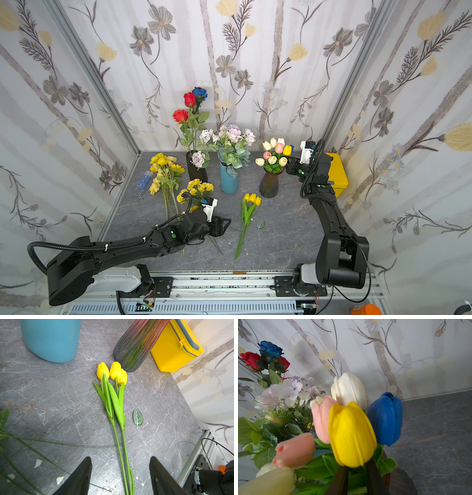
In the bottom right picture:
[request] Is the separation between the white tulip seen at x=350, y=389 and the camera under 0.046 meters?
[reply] nope
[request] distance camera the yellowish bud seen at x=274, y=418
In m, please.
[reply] 0.235
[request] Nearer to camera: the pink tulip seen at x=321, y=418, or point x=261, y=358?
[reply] pink tulip seen at x=321, y=418
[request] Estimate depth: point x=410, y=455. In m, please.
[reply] 0.317
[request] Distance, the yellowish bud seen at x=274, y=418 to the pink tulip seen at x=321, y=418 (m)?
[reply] 0.213
